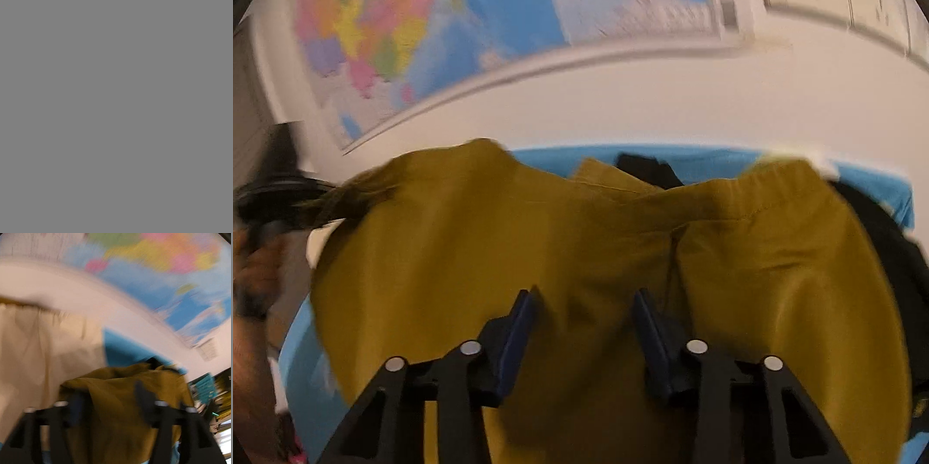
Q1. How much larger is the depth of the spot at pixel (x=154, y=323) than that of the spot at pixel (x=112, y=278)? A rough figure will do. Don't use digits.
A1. ten centimetres

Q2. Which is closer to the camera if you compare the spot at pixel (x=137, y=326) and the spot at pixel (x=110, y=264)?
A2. the spot at pixel (x=110, y=264)

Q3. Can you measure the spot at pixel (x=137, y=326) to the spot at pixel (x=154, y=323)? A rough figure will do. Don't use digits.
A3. four centimetres

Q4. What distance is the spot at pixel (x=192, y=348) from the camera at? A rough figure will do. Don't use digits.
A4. thirty-five centimetres

